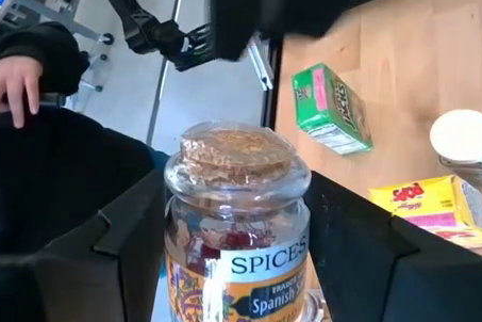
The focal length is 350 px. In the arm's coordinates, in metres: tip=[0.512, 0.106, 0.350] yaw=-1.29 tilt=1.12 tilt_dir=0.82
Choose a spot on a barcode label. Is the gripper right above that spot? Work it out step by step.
Barcode label: pixel (480, 211)
Spot straight below the gripper: (237, 186)
Gap right in the picture: about 0.024 m
Gap up in the picture: about 0.042 m (measured in the arm's xy plane; from this camera angle, the point appears below the landing spot)
Picture right, in the arm's axes = (cos(yaw), sin(yaw)) = (cos(-1.29), sin(-1.29)) = (0.277, -0.961)
Picture up, in the arm's axes = (-sin(yaw), cos(yaw)) = (0.961, 0.277)
Move = gap right * picture right + gap up * picture up = 0.024 * (0.277, -0.961) + 0.042 * (0.961, 0.277) = (0.047, -0.011) m
New position = tip + move = (0.512, 0.106) + (0.047, -0.011) = (0.559, 0.095) m
Distance to move = sqrt(0.047^2 + (-0.011)^2) = 0.048 m
Lined up (within 0.02 m)? 0.048 >= 0.02, so no
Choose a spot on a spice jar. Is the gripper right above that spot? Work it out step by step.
Spice jar: pixel (237, 173)
Spot straight below the gripper: (237, 186)
Gap right in the picture: about 0.020 m
Gap up in the picture: about -0.008 m (measured in the arm's xy plane; from this camera angle, the point appears above the landing spot)
Picture right, in the arm's axes = (cos(yaw), sin(yaw)) = (cos(-1.29), sin(-1.29)) = (0.277, -0.961)
Picture up, in the arm's axes = (-sin(yaw), cos(yaw)) = (0.961, 0.277)
Move = gap right * picture right + gap up * picture up = 0.020 * (0.277, -0.961) + (-0.008) * (0.961, 0.277) = (-0.002, -0.021) m
New position = tip + move = (0.512, 0.106) + (-0.002, -0.021) = (0.510, 0.085) m
Distance to move = sqrt((-0.002)^2 + (-0.021)^2) = 0.021 m
Lined up (within 0.02 m)? 0.021 >= 0.02, so no
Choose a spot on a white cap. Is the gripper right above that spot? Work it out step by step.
White cap: pixel (464, 134)
Spot straight below the gripper: (237, 186)
Gap right in the picture: about 0.037 m
Gap up in the picture: about 0.098 m
Picture right, in the arm's axes = (cos(yaw), sin(yaw)) = (cos(-1.29), sin(-1.29)) = (0.277, -0.961)
Picture up, in the arm's axes = (-sin(yaw), cos(yaw)) = (0.961, 0.277)
Move = gap right * picture right + gap up * picture up = 0.037 * (0.277, -0.961) + 0.098 * (0.961, 0.277) = (0.104, -0.008) m
New position = tip + move = (0.512, 0.106) + (0.104, -0.008) = (0.616, 0.098) m
Distance to move = sqrt(0.104^2 + (-0.008)^2) = 0.104 m
Lined up (within 0.02 m)? 0.104 >= 0.02, so no
